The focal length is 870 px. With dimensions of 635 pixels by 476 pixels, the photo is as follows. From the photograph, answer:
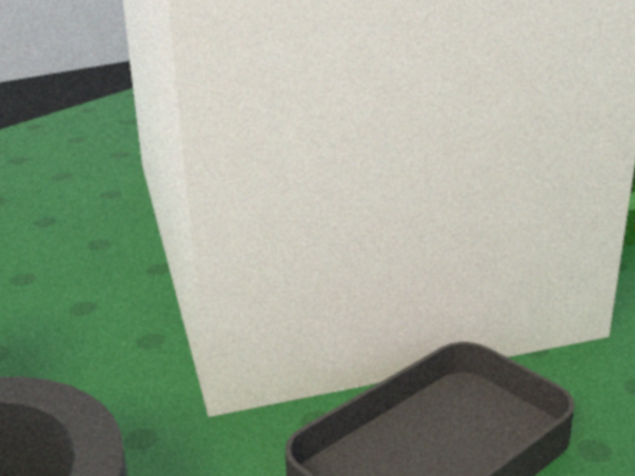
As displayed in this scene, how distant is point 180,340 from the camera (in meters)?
0.435

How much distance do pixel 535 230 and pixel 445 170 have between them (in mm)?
58

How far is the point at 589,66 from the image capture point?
1.169ft

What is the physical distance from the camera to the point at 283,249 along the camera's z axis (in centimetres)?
35.5

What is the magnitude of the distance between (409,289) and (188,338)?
121 mm

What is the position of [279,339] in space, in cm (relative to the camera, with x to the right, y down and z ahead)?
(-1.6, 4.3, 37.4)

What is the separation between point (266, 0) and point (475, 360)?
0.188 meters

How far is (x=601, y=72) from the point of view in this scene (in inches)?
14.14

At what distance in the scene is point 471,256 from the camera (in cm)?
38.3

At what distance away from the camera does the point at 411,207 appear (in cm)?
36.3

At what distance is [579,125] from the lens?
0.368 m

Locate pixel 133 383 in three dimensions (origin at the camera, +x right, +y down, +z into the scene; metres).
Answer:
(-0.084, 0.067, 0.405)

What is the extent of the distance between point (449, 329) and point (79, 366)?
0.575ft

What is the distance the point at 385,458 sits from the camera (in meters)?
0.350
